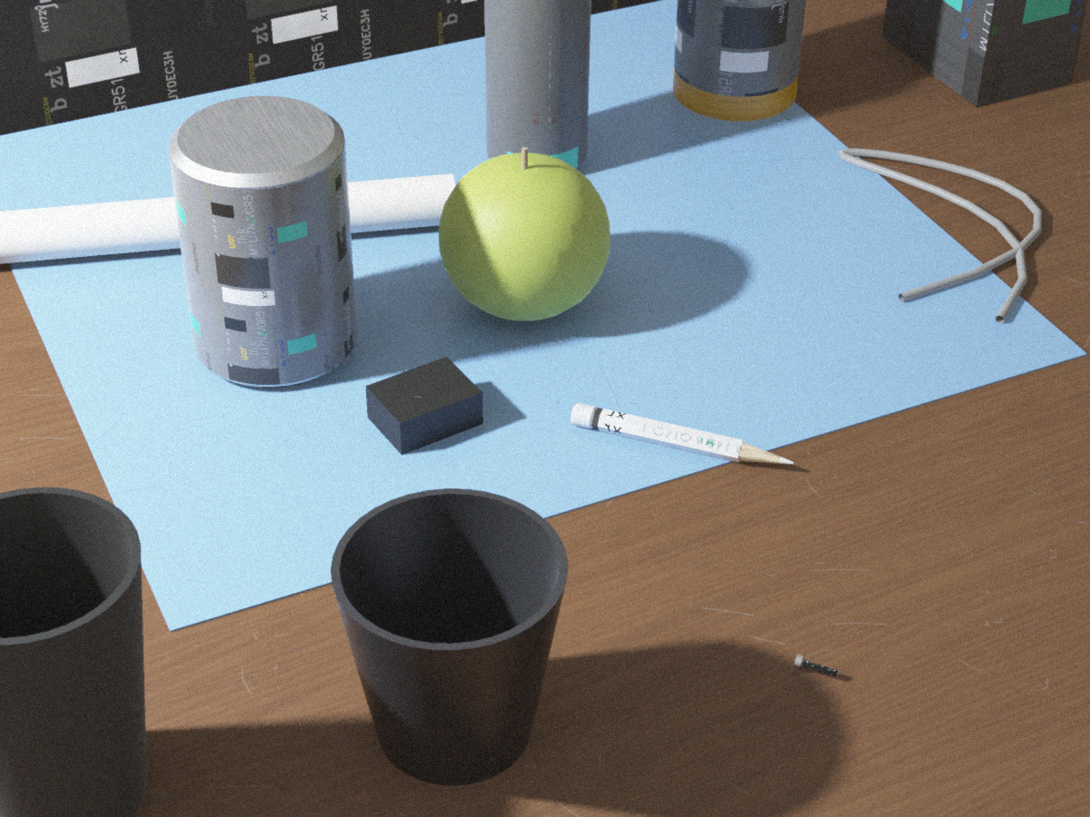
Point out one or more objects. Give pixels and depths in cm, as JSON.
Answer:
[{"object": "cup", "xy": [450, 595], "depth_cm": 68.5}]

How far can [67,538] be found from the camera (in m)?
0.628

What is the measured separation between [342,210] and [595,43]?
34.1cm

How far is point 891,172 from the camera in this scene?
3.225ft

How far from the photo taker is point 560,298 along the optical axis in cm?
85.1

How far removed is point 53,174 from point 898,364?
1.459ft

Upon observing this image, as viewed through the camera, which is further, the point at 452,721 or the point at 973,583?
the point at 973,583

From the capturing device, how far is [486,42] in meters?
0.949

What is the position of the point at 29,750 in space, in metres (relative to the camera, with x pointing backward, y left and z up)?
(-0.601, 0.164, -0.108)

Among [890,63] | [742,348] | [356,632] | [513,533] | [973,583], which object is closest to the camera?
[356,632]

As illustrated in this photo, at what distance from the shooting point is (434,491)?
665 millimetres

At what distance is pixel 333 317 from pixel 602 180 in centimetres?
21.1

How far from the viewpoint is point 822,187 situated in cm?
97.8

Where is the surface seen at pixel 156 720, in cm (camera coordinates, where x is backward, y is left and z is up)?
(-68.5, 14.0, -11.3)

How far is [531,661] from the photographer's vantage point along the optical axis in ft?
2.066

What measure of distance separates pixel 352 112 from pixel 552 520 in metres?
0.352

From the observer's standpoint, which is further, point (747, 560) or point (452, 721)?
point (747, 560)

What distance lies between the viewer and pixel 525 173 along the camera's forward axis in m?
0.845
